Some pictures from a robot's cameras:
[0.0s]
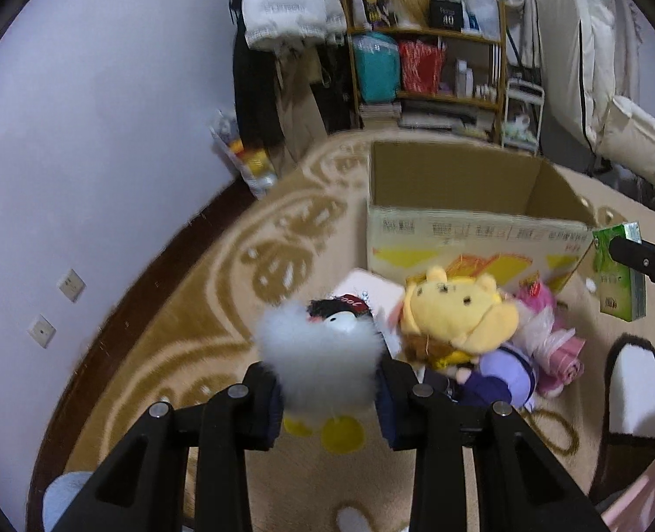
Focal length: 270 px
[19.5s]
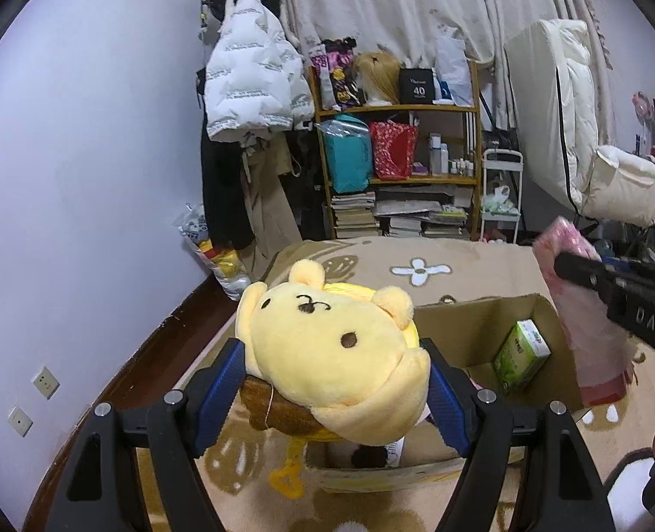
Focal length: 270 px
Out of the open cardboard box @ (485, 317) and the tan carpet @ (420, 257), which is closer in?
the open cardboard box
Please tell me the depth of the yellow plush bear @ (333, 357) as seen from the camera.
9.3 centimetres
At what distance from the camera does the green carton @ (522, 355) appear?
21.5 centimetres
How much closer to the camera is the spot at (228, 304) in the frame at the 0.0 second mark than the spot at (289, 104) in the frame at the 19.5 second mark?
49.4 centimetres
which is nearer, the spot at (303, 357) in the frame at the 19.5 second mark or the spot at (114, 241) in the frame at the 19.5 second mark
the spot at (303, 357) in the frame at the 19.5 second mark
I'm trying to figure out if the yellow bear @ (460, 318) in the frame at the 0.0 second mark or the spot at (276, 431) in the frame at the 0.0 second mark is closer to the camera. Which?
the spot at (276, 431) in the frame at the 0.0 second mark
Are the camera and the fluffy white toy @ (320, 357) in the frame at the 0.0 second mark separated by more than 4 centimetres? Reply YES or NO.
YES
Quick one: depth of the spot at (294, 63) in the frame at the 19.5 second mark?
81.1 centimetres
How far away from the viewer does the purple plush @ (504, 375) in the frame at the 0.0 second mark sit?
15.6 centimetres
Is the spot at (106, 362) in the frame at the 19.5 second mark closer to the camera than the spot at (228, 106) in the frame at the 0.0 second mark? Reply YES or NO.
YES
